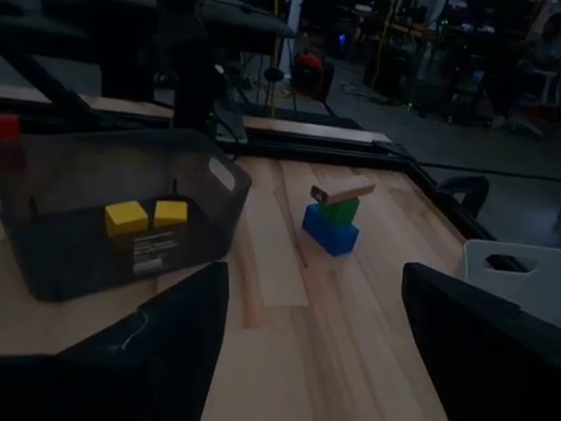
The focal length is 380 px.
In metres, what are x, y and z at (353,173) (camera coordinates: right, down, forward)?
(0.117, -0.059, 0.608)

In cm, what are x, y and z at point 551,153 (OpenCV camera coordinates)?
(289.9, -60.8, 400.6)

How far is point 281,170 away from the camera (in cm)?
56.4

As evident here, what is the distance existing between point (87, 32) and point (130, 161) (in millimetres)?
552

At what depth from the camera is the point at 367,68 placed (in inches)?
186.70

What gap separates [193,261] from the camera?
350mm

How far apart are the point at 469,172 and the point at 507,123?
1905mm

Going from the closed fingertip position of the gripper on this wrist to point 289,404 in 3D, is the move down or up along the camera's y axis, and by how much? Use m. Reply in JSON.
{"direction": "down", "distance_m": 0.114}

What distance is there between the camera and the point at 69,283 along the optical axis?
29.0 centimetres

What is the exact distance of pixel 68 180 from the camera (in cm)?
37.1

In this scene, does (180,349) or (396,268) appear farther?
(396,268)

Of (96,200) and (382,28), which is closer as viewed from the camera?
(96,200)

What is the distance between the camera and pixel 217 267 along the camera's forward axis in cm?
10.0

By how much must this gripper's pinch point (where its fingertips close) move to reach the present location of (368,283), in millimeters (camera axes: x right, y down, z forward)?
(78, 55, 275)

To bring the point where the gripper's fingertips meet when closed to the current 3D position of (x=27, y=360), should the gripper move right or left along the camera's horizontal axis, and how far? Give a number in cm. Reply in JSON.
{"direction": "left", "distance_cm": 3.5}

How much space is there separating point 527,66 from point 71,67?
4820 mm

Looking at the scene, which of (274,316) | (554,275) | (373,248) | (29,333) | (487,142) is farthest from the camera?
(487,142)

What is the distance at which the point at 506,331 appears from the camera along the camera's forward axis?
0.065 metres

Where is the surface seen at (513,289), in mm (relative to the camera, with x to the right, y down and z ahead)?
(227, 77, 364)

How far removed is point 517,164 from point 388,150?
3.478 m

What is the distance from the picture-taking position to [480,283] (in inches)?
13.94

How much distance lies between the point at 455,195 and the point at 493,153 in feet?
11.771

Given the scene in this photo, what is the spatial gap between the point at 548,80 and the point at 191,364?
5.527 meters

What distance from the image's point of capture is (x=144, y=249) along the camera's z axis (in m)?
0.309

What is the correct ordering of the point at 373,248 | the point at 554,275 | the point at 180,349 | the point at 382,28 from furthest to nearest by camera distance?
the point at 382,28
the point at 373,248
the point at 554,275
the point at 180,349

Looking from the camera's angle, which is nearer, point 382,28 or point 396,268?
point 396,268

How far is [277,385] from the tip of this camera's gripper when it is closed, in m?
0.193
